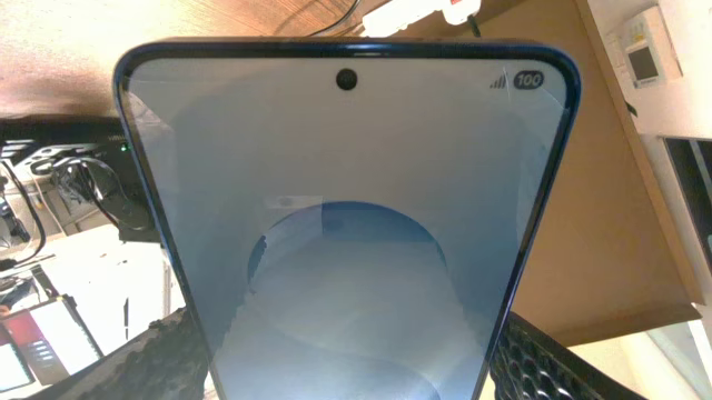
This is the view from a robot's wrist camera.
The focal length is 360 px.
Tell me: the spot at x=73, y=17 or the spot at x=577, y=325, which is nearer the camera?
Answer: the spot at x=73, y=17
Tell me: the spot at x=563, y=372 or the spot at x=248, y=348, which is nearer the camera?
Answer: the spot at x=563, y=372
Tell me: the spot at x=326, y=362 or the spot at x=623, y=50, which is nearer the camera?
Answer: the spot at x=326, y=362
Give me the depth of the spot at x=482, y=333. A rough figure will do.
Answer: approximately 9 centimeters
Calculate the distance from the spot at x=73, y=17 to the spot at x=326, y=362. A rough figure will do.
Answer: approximately 32 centimeters
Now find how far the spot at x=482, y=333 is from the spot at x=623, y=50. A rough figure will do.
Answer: approximately 82 centimeters
